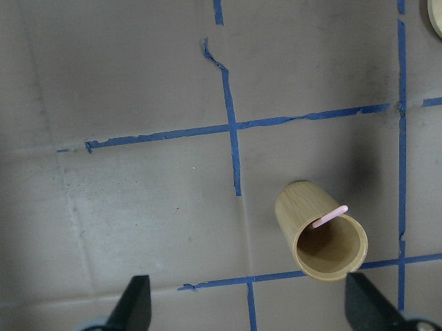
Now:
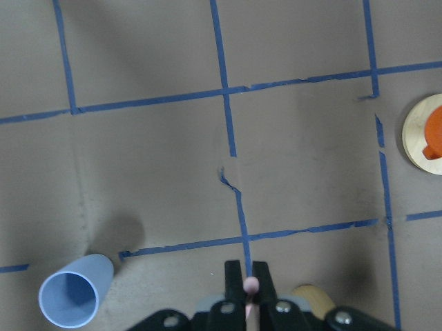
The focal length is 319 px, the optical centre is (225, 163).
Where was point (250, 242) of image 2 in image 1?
[238, 131]
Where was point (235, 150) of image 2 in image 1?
[222, 16]
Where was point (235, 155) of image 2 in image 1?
[221, 22]
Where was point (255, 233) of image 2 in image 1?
[245, 120]
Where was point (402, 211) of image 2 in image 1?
[418, 94]
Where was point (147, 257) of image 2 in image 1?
[119, 148]
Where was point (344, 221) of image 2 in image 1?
[350, 106]
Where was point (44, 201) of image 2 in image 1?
out of view
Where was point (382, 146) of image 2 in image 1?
[402, 13]
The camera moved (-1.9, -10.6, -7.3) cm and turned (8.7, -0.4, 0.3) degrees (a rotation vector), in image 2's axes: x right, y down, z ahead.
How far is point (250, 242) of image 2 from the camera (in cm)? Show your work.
Same point in image 1: (238, 131)
Lens distortion: small
With the camera's turn undone = (238, 131) rotated by (-8.7, 0.4, -0.3) degrees = (240, 179)
Shift in y = 179 - 242 = -63 px
Pixels from centre = 179 - 163 = 16 px
Depth = (focal length * move down - pixels from centre * move ahead) / shift = (319 * (-10.6) - 16 * (-7.3)) / (-63) = (-3381.4 - (-116.8)) / (-63) = -3264.6 / (-63) = 51.8 cm
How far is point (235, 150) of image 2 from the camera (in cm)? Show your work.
Same point in image 1: (222, 16)
Lens distortion: small
With the camera's turn undone = (222, 16) rotated by (-8.7, 0.4, -0.3) degrees = (224, 71)
Shift in y = 71 - 150 = -79 px
Pixels from centre = 71 - 163 = -92 px
Depth = (focal length * move down - pixels from centre * move ahead) / shift = (319 * (-10.6) - (-92) * (-7.3)) / (-79) = (-3381.4 - 671.6) / (-79) = -4053 / (-79) = 51.3 cm
